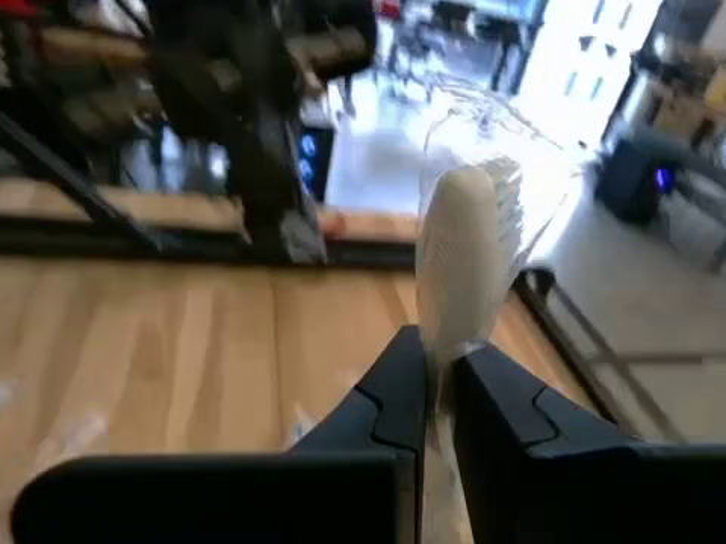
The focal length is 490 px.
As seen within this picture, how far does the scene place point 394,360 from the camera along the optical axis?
0.086 m

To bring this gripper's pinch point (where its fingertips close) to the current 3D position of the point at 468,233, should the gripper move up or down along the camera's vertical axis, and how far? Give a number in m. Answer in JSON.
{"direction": "up", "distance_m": 0.024}

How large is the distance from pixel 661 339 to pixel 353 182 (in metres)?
1.768

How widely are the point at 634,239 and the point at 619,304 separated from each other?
86.3 cm

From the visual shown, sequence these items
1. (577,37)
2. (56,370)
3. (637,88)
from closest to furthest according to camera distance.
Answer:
(56,370) < (637,88) < (577,37)

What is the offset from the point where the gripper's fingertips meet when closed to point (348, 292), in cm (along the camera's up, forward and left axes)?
(-0.9, 52.9, 3.6)

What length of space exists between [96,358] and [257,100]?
1.077 feet

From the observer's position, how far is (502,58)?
13.639 feet

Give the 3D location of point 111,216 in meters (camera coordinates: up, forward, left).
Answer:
(0.063, 0.576, 0.285)

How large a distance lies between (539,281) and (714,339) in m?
2.074

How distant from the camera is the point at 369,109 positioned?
12.896 ft

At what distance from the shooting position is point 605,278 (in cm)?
249.8

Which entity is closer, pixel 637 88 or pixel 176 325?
pixel 176 325

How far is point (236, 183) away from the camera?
592mm

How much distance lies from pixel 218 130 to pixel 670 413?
2.011 meters

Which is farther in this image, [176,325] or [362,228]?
[362,228]

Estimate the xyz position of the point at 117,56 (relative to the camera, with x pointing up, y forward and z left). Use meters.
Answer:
(0.577, 1.346, 0.656)

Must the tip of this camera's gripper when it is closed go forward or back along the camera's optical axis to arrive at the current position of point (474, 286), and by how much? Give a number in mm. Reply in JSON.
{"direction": "back", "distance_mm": 24}

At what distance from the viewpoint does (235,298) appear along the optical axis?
59.1 centimetres

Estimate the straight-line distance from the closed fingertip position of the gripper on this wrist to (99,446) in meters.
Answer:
0.399

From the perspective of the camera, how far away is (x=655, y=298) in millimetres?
2430

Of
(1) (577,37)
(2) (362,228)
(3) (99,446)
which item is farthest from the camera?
(1) (577,37)

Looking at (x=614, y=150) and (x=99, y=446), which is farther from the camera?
(x=614, y=150)

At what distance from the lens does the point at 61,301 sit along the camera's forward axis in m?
0.538

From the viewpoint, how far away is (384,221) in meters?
0.794

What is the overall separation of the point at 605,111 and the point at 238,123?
15.213ft

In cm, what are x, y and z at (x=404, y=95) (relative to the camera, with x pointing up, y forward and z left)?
(159.9, 442.3, -38.2)
